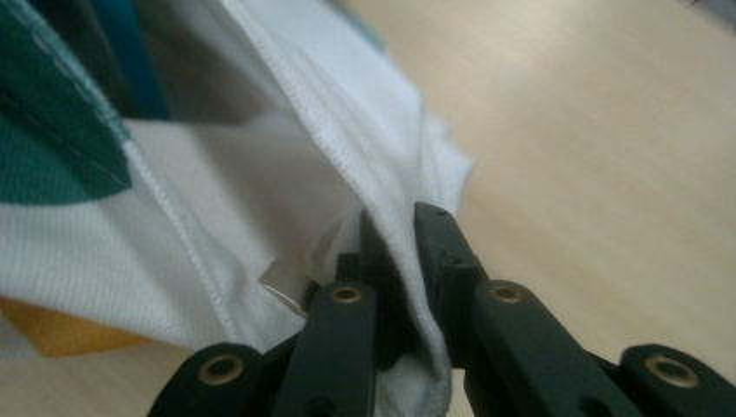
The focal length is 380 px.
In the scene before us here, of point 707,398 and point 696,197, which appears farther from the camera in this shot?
point 696,197

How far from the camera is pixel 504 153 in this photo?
205 mm

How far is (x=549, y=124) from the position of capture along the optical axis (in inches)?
8.83

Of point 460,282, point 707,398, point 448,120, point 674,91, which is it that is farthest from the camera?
point 674,91

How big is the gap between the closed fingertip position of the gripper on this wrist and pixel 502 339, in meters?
0.057

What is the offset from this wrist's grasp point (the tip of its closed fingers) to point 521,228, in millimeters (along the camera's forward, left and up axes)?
(76, -69, -1)

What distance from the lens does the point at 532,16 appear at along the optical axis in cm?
26.8

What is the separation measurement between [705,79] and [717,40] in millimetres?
61

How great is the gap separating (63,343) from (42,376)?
0.024 meters

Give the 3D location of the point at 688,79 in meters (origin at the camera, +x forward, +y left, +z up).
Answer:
(0.284, -0.245, 0.099)

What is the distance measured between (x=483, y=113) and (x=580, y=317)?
117 mm

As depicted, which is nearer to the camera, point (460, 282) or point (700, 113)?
point (460, 282)

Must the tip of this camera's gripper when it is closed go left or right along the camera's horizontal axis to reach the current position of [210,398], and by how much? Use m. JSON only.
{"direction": "left", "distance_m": 0.030}

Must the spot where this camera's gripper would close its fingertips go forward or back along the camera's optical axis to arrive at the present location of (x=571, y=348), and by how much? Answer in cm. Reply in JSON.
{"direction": "back", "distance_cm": 5.7}

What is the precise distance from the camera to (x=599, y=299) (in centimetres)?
18.3

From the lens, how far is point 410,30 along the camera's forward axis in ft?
0.747

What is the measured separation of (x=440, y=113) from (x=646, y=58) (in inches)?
7.82

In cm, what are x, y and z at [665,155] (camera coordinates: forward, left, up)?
(24.1, -19.3, 3.5)

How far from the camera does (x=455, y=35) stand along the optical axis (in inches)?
9.30

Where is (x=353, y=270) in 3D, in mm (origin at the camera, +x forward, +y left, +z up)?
(82, 3, -13)

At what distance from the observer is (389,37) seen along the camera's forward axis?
220 millimetres

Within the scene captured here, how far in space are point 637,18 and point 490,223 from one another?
25.8 centimetres

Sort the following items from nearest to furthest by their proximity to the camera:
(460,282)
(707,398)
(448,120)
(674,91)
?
1. (707,398)
2. (460,282)
3. (448,120)
4. (674,91)

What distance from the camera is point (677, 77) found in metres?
0.282

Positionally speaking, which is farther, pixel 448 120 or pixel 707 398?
pixel 448 120

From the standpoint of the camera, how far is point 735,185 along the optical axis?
24.6 cm

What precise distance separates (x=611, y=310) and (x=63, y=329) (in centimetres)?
21.7
